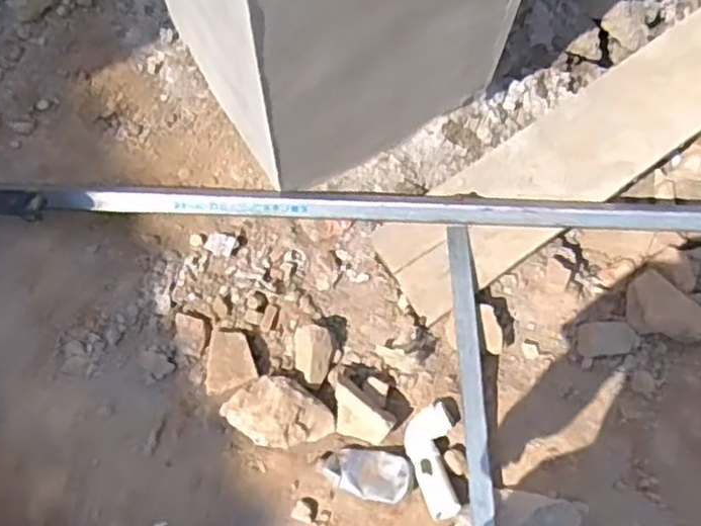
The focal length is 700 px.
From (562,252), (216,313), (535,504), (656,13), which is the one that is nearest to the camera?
(535,504)

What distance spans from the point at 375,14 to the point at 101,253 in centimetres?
74.4

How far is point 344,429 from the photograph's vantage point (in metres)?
1.240

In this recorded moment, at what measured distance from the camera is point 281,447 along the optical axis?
48.51 inches

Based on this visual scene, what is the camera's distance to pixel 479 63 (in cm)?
142.8

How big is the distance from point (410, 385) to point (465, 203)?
368mm

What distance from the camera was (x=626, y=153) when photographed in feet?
4.704

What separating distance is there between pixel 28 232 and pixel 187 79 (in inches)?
18.65

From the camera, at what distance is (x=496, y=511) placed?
120.3cm

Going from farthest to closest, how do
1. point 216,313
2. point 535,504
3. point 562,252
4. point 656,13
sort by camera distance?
point 656,13, point 562,252, point 216,313, point 535,504

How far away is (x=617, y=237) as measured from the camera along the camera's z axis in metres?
1.537

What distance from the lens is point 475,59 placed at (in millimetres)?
1400

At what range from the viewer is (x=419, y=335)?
1.365 m

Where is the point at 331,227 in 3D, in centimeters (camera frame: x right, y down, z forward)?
(-3.9, -7.3, 143.4)

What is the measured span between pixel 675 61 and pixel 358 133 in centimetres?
69.4

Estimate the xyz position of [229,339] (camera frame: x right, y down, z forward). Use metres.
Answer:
(-0.223, 0.141, 1.300)

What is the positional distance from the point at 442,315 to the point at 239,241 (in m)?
0.431

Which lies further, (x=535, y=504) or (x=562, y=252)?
(x=562, y=252)

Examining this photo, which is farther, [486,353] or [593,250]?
[593,250]

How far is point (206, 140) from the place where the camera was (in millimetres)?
1528

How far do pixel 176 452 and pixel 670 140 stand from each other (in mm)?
1149

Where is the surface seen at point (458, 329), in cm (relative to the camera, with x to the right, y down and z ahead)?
(20.4, 12.5, 132.4)

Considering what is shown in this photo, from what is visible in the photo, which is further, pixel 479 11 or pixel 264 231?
pixel 264 231
